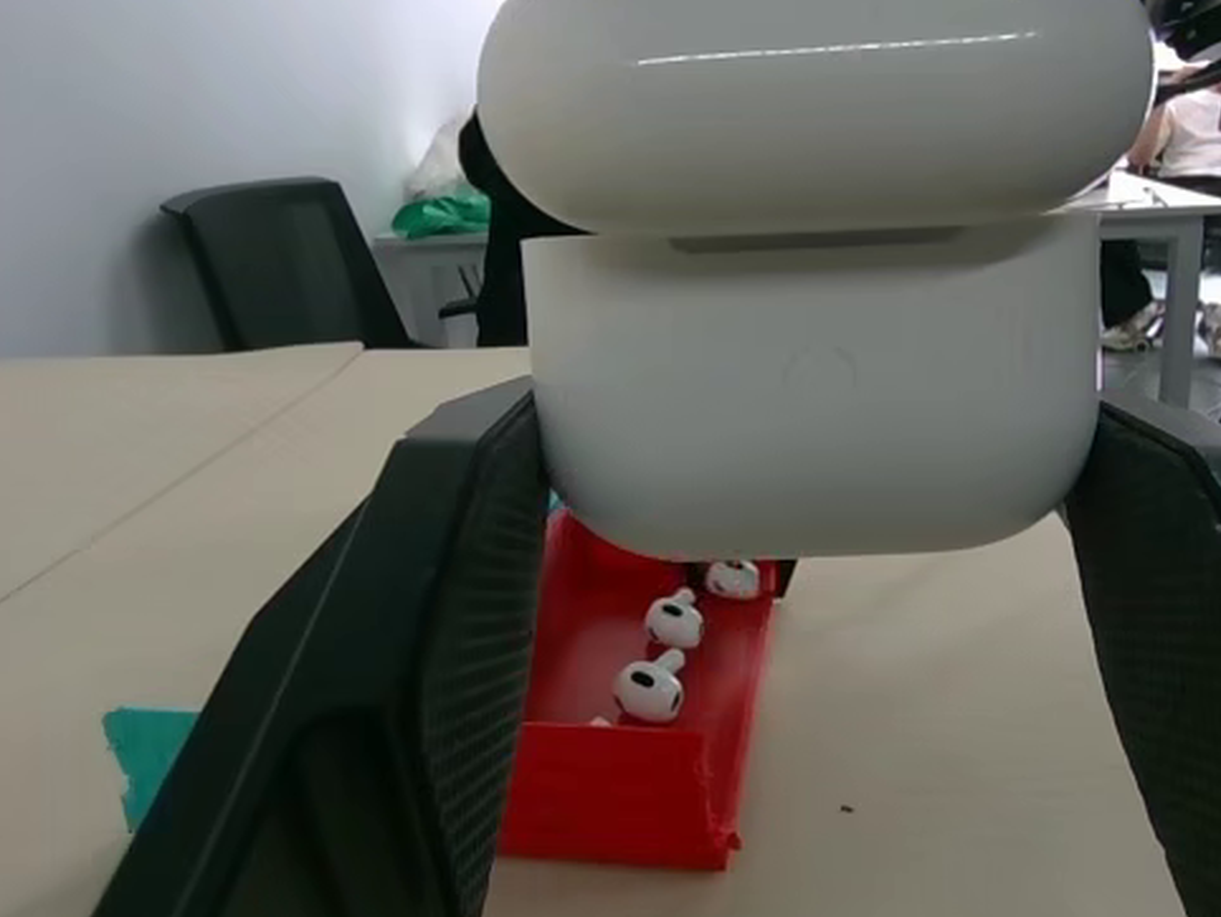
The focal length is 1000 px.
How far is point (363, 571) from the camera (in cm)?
6.6
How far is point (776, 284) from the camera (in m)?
0.08
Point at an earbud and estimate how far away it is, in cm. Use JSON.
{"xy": [647, 687], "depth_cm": 28.4}
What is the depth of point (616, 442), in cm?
8.8
